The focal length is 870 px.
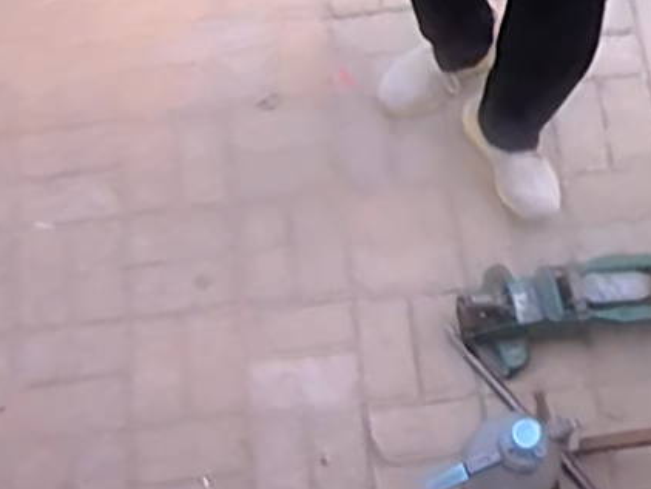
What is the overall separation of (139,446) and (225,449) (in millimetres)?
138

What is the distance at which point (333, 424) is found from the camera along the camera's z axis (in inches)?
55.89

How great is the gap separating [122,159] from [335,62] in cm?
44.1

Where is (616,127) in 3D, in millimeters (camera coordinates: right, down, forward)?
(533, -216, 1573)

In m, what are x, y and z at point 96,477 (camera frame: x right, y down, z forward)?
(-0.368, 0.379, 1.435)

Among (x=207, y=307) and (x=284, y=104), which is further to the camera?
(x=284, y=104)

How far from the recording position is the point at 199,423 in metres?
1.457

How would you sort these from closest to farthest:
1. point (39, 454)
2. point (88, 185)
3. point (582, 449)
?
1. point (582, 449)
2. point (39, 454)
3. point (88, 185)

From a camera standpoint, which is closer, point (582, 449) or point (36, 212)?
point (582, 449)

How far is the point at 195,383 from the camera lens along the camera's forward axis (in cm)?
148.7

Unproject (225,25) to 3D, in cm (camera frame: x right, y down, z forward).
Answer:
(-18.6, -42.0, 179.0)

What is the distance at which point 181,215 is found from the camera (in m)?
1.693

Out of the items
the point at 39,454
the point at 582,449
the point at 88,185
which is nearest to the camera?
the point at 582,449

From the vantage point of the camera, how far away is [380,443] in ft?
4.583

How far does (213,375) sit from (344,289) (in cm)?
26.6

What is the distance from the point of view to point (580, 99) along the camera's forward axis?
1591 millimetres

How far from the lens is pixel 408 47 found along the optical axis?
170.6cm

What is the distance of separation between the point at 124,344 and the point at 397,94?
69.4cm

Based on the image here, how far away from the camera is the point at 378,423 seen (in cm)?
140.4

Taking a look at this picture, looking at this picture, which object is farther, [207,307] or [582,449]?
[207,307]

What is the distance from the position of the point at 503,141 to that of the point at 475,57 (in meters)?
0.170

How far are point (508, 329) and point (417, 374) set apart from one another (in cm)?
17.6

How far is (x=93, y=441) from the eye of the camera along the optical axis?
4.779ft
